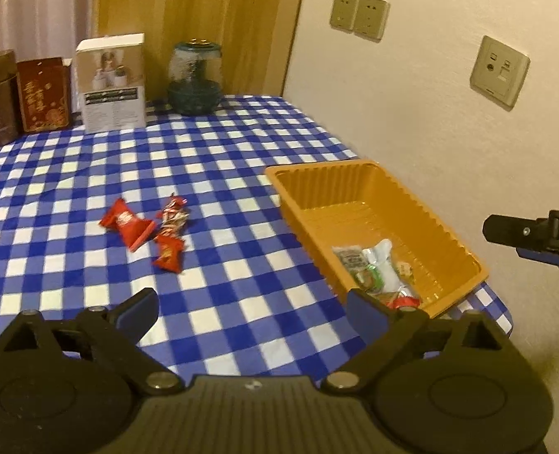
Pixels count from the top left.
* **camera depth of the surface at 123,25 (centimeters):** 52
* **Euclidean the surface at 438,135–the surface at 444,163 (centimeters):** 5
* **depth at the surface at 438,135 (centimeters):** 47
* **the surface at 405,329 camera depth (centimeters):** 8
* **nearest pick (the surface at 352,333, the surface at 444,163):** surface at 352,333
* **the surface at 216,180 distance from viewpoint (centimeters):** 49
